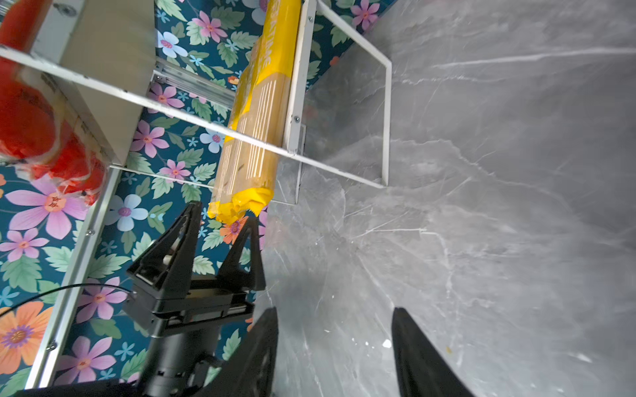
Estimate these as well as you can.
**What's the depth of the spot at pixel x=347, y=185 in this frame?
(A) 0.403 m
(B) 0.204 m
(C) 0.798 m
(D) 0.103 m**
A

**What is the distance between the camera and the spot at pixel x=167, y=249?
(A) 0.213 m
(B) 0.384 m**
A

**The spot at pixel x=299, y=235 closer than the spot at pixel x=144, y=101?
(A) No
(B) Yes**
A

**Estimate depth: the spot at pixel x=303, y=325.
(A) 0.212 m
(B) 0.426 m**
B

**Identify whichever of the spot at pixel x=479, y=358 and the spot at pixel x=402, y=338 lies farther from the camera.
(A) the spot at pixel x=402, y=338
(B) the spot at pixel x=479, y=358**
B

